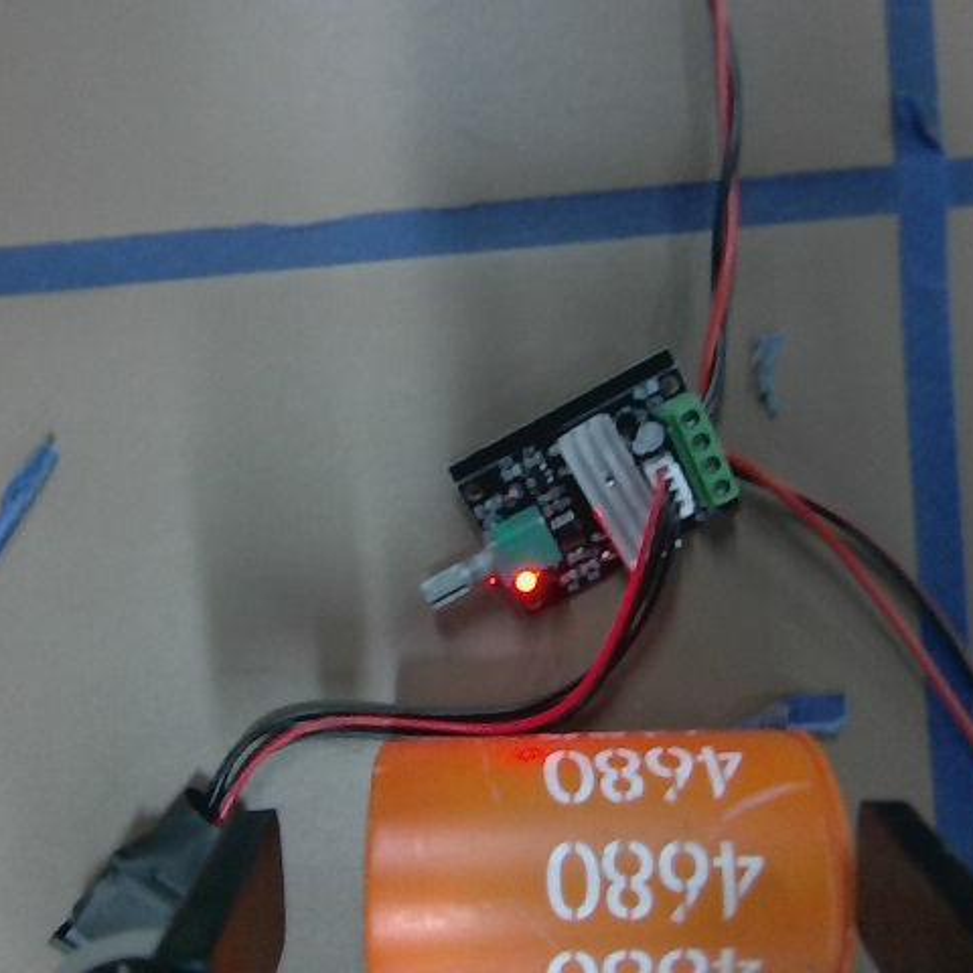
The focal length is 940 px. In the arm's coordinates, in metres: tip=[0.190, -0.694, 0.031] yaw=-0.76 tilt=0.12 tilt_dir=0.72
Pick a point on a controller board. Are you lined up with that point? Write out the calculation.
Controller board: at (594, 497)
Where the gripper would land: (561, 827)
Gap right in the image ≈ 0.009 m
Gap up in the image ≈ 0.057 m
Image right, in the arm's axes = (cos(yaw), sin(yaw)) = (cos(-0.76), sin(-0.76)) = (0.725, -0.689)
Image up, in the arm's axes = (-sin(yaw), cos(yaw)) = (0.689, 0.725)
Move = gap right × image right + gap up × image up = 0.009 × (0.725, -0.689) + 0.057 × (0.689, 0.725) = (0.046, 0.035) m
Target = tip + move = (0.190, -0.694) + (0.046, 0.035) = (0.236, -0.659) m
Length of the move = √(0.046² + 0.035²) = 0.058 m
Lined up (within 0.02 m)? 0.058 ≥ 0.02, so no
